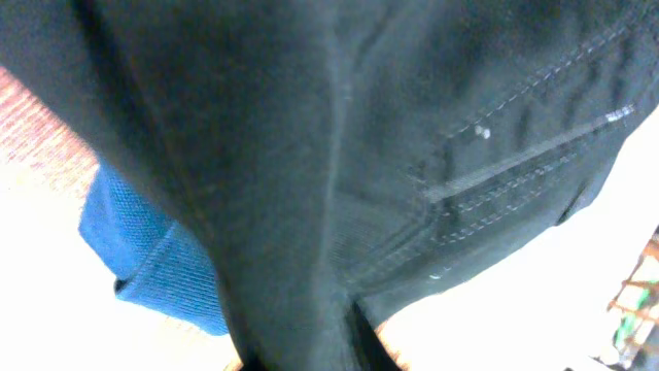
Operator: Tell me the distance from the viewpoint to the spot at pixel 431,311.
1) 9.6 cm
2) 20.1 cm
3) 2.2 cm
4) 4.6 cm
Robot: 2
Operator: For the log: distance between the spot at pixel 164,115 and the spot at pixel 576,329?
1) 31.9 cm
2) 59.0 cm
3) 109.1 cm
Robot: 1
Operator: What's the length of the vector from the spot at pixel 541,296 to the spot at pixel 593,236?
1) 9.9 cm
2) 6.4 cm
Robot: 2
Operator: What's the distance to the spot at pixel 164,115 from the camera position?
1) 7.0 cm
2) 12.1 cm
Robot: 2
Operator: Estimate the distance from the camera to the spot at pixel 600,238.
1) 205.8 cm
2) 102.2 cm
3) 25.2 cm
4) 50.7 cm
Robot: 3
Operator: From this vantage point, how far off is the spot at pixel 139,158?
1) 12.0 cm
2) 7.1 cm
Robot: 1
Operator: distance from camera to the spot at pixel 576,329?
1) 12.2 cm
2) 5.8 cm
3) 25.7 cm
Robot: 3
